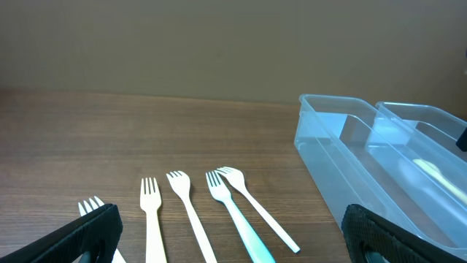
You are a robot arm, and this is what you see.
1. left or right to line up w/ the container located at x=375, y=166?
Right
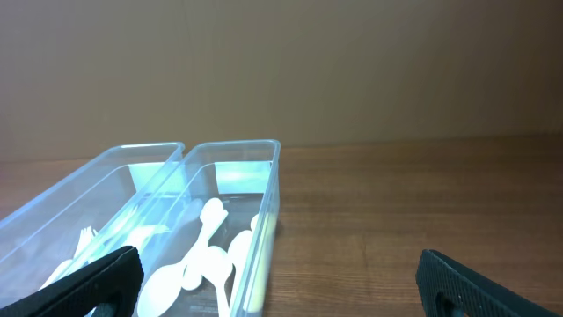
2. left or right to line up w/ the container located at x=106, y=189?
Left
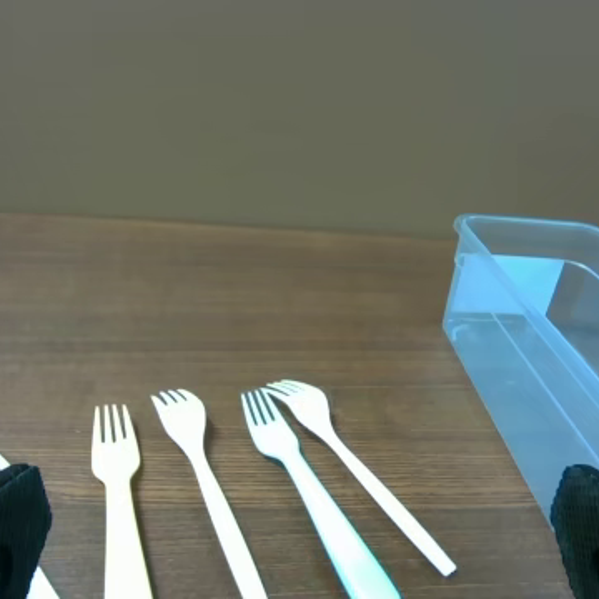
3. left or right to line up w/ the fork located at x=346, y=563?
Right
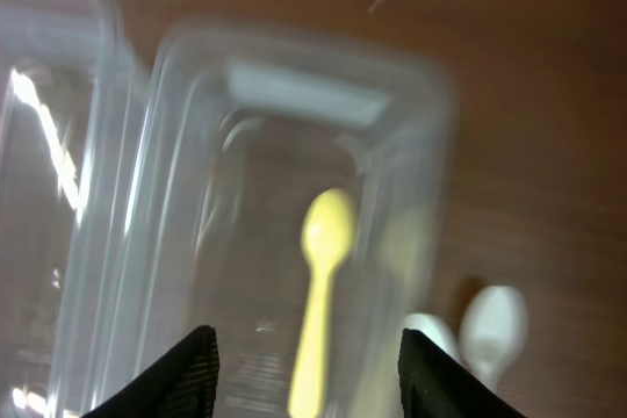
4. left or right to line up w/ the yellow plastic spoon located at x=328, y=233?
Right
